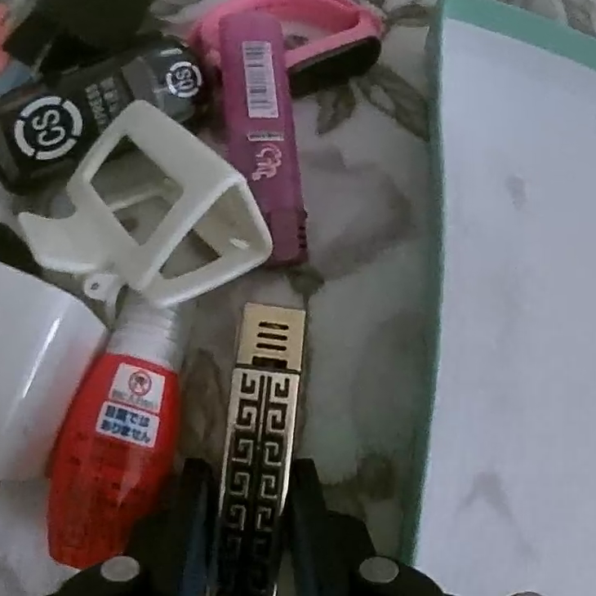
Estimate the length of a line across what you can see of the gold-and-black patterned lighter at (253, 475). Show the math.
Physical size ≈ 1.5 cm
Endpoints: (222, 472), (288, 479)
Apparent size = √((288 − 222)² + (479 − 472)²) = 66 px
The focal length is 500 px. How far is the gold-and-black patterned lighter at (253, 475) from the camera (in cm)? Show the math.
Depth = focal length × physical size / apparent size = 500 × 1.5 / 66 = 11.4 cm
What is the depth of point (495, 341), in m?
0.132
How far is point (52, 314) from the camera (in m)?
0.097
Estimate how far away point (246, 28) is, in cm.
13.1
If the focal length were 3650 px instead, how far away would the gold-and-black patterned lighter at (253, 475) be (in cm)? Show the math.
Depth = focal length × physical size / apparent size = 3650 × 1.5 / 66 = 83.0 cm
